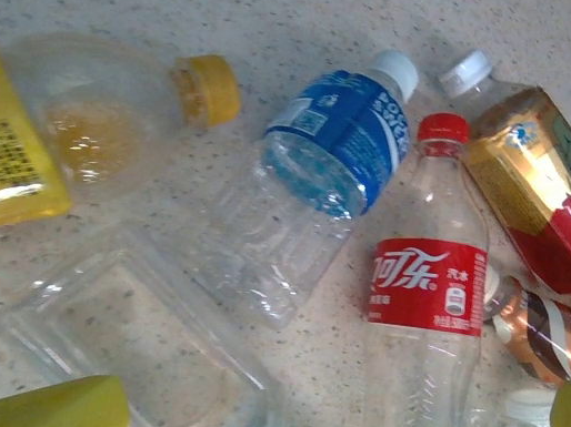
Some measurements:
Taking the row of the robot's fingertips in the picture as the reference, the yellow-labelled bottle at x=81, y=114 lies above it.
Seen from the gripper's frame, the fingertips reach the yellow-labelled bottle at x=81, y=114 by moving 0.089 meters left, 0.045 meters up and 0.082 meters forward.
